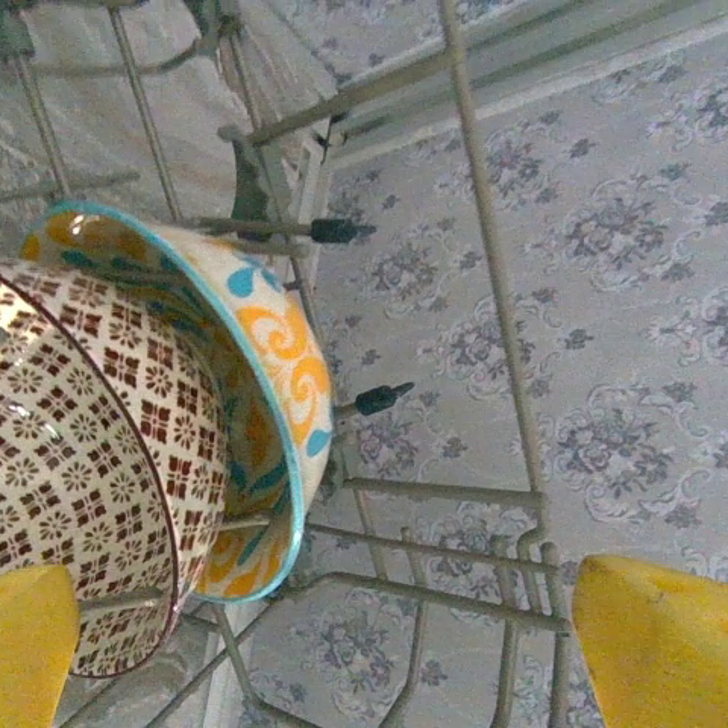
Along the gripper's pointing direction, the patterned bowl near 69,446 lies ahead of the fingertips by ninety-five millimetres.
In the photo, the patterned bowl near 69,446 is found to the left of the gripper.
